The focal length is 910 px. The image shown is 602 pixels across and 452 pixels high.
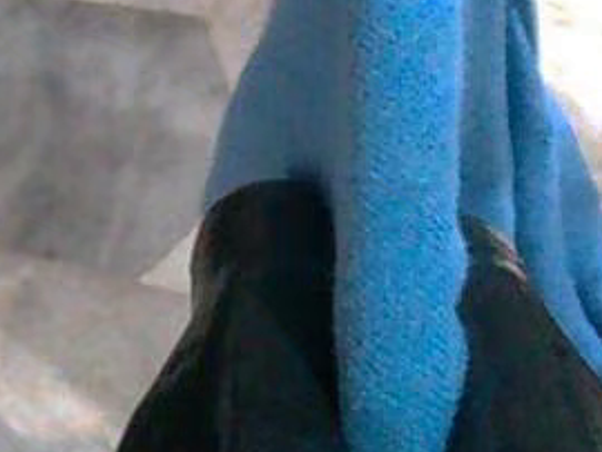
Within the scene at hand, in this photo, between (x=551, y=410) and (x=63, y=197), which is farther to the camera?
(x=63, y=197)

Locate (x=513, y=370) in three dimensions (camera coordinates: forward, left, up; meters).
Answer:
(0.063, -0.014, -0.010)

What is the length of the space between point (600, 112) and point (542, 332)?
86.9 cm

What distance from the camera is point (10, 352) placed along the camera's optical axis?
0.941m

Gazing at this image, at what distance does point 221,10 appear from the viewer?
0.983 metres

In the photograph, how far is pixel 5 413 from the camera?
927 millimetres

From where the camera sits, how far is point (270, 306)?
0.067m

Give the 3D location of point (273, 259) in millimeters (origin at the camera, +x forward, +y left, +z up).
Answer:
(71, 2, -3)

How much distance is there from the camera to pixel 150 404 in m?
0.066

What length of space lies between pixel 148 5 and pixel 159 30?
35 mm

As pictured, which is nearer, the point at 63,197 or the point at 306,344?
the point at 306,344

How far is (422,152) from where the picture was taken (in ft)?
0.210

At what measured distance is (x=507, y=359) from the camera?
6.3 centimetres

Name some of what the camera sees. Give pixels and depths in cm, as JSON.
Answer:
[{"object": "blue cloth", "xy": [422, 90], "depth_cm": 6.5}]

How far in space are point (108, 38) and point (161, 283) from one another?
0.950 ft

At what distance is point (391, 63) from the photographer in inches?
2.55
